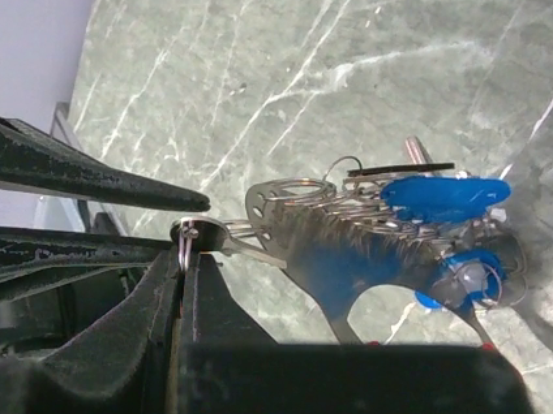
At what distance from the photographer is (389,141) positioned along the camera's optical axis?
308mm

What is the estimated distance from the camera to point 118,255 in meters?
0.14

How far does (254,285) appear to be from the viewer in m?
0.40

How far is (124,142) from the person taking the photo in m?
0.56

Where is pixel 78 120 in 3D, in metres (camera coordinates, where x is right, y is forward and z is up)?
(-0.240, 0.660, 0.105)

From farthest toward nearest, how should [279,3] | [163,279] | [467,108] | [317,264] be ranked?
[279,3], [467,108], [317,264], [163,279]

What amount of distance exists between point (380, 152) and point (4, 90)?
526 millimetres

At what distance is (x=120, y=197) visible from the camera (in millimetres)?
144

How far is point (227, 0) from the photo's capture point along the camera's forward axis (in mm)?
413

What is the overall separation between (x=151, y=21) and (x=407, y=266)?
1.293 ft

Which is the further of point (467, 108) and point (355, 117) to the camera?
point (355, 117)

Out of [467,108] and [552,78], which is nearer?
[552,78]

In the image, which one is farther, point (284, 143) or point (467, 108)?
point (284, 143)

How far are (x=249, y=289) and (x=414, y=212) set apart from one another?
217 mm

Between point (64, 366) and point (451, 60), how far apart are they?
25.0 cm

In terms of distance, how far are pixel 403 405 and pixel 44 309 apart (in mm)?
472

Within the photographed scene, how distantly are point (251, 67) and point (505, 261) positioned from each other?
216mm

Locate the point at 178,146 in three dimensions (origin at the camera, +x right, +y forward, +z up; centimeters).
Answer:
(-8.5, 47.8, 5.2)

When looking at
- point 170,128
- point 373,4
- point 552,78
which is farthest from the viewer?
point 170,128

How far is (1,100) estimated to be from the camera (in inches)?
25.91

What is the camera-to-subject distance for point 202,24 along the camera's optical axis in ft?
1.45

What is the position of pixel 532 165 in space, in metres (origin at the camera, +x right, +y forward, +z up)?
(0.107, 0.251, 0.018)

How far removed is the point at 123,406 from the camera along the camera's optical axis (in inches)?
1.82
